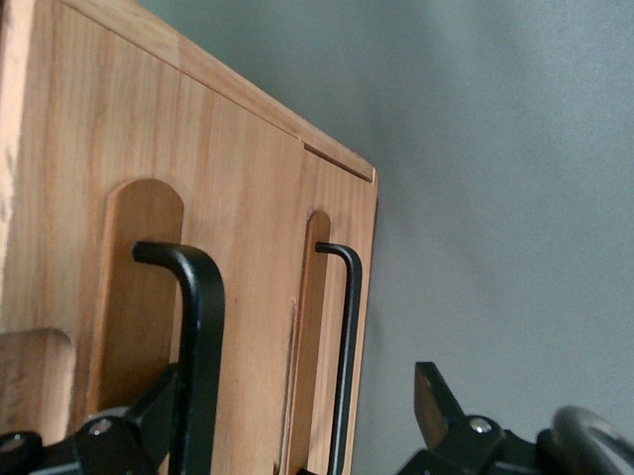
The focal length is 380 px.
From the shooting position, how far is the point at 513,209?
330 millimetres

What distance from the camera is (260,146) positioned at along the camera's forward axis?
199 millimetres

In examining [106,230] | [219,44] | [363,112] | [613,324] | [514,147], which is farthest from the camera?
[219,44]

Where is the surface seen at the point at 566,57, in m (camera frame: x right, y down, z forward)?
(0.206, -0.152, 0.318)

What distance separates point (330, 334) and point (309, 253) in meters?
0.068

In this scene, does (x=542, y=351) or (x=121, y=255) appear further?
(x=542, y=351)

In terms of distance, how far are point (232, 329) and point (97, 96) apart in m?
0.113

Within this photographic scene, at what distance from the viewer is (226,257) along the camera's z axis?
0.179m

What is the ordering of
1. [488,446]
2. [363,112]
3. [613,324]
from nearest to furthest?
[488,446]
[613,324]
[363,112]

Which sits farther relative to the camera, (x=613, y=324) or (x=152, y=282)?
(x=613, y=324)

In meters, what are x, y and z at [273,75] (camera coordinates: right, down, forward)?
(-0.056, -0.191, 0.448)

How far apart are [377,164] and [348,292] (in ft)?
0.619

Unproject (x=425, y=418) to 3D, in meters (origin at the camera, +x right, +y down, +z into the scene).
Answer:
(0.033, 0.057, 0.119)

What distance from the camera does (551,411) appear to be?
0.310m

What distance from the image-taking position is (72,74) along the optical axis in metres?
0.118

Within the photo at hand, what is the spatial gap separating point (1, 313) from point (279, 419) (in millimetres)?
158

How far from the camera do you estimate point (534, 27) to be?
0.330 m

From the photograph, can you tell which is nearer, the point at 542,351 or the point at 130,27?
the point at 130,27

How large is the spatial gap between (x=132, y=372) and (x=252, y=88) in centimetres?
14.0

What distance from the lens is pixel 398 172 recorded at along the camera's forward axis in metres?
0.376

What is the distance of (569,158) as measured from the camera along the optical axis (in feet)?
1.028

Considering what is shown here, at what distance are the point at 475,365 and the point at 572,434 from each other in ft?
0.881

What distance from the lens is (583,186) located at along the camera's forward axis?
0.308 metres
